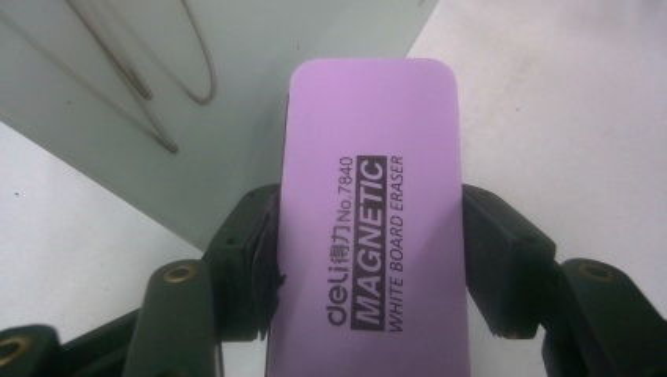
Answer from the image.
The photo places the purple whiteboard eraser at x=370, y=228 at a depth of 7.9 centimetres.
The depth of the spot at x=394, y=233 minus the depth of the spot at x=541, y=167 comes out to -9.0 centimetres.
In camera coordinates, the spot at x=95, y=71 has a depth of 7.6 centimetres.
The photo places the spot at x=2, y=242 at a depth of 15.6 centimetres.
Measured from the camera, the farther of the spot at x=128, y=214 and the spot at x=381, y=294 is the spot at x=128, y=214.
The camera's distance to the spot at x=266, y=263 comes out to 7.3 centimetres.
